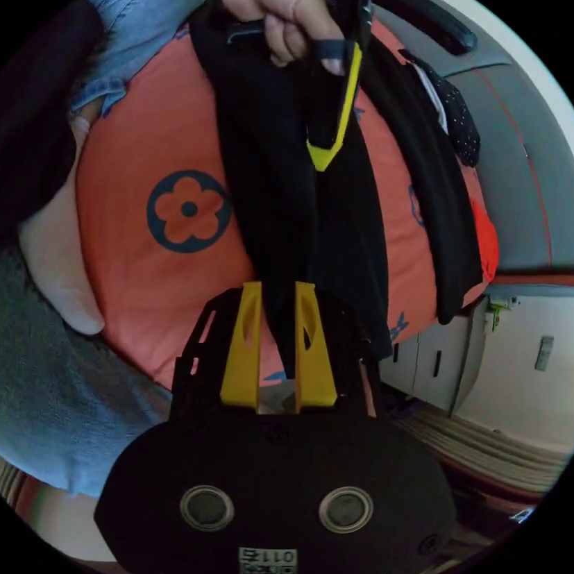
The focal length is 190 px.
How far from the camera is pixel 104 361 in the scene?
0.116 m

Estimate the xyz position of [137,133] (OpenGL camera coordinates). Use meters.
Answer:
(-0.152, 0.160, -0.125)

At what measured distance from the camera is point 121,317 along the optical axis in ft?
0.448

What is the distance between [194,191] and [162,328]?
5.12 inches

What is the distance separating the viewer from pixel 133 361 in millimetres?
141

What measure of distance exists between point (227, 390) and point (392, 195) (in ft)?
1.023

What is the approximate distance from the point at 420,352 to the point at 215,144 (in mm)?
1038

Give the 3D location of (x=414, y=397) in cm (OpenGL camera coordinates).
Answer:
(68.8, -58.6, -82.7)

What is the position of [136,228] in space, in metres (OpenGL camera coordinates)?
(-0.134, 0.052, -0.137)

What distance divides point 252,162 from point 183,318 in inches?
6.20

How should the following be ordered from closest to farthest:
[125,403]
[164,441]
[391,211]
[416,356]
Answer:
[164,441] → [125,403] → [391,211] → [416,356]

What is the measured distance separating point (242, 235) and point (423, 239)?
30.3 centimetres

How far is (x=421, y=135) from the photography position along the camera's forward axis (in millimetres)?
276

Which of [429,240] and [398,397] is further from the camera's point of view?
[398,397]

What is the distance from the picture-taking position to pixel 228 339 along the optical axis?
7.8 centimetres

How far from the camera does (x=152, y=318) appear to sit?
148 mm

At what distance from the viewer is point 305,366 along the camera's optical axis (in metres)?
0.071

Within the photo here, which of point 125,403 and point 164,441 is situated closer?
point 164,441

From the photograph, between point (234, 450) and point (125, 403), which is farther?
point (125, 403)

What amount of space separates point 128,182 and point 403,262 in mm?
354

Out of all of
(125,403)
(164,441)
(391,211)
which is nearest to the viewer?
(164,441)

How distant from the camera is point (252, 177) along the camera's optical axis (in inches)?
6.29

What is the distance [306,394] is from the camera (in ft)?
0.202
